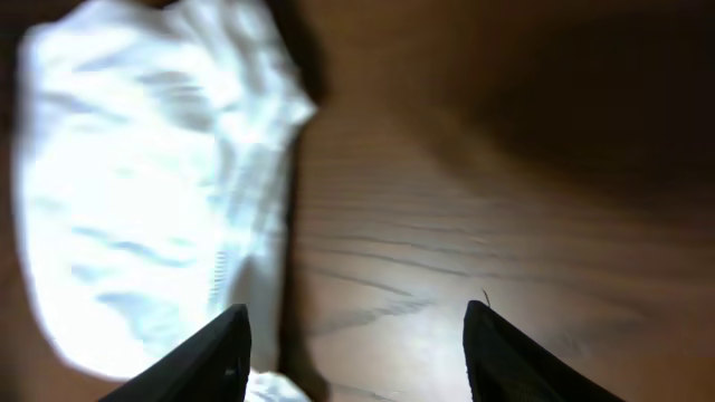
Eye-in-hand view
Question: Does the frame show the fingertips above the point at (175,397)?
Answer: yep

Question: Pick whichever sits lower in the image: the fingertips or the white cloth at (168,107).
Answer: the fingertips

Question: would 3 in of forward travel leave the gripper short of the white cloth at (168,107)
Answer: yep

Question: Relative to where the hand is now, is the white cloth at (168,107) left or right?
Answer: left

